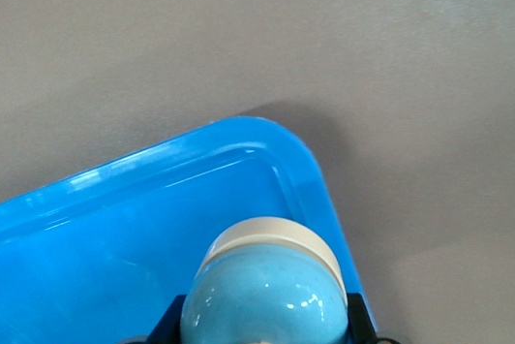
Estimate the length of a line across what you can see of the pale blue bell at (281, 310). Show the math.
Actual span ≈ 5.5 cm
Edges: (182, 310), (348, 310)
Apparent span = 348 - 182 = 166 px
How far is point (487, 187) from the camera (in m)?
0.199
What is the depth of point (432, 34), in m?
0.181
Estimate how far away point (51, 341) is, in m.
0.237
